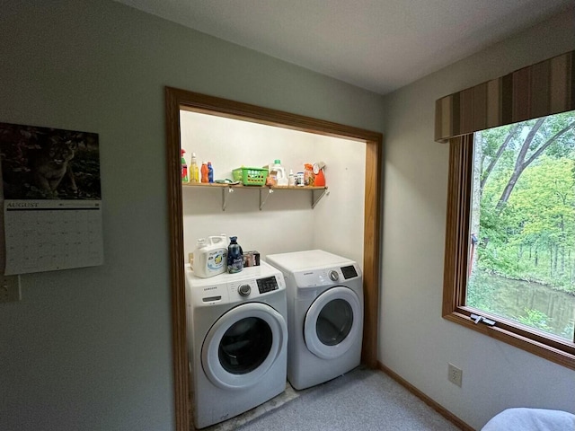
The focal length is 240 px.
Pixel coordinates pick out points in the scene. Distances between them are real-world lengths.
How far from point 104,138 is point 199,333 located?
1135 mm

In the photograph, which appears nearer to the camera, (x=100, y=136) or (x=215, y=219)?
(x=100, y=136)

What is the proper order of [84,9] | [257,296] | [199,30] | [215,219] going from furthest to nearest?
[215,219]
[257,296]
[199,30]
[84,9]

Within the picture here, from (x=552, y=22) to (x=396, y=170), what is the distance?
1.00 m

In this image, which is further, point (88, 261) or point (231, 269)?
point (231, 269)

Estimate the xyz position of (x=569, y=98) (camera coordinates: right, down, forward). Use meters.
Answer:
(1.16, -0.48, 0.99)

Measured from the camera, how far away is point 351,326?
1.98 m

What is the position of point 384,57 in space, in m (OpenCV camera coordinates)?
(0.58, -0.95, 1.43)

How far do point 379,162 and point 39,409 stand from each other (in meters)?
2.37

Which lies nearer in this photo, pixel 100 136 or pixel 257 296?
pixel 100 136

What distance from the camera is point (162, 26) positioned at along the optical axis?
1.15 m

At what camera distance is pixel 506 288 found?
1.39m

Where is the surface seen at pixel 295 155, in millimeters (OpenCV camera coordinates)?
(86, -672, 2695)

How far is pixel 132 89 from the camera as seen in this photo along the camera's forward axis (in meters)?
1.10

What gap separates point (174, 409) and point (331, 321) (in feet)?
3.92

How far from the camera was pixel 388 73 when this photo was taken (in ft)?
5.32

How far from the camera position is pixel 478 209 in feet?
4.89

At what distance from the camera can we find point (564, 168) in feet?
3.75

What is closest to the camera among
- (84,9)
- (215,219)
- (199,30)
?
(84,9)

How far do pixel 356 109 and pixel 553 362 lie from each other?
1.81m

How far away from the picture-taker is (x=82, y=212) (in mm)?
1021

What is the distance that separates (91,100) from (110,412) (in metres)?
1.42

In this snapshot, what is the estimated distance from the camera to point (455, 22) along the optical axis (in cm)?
114
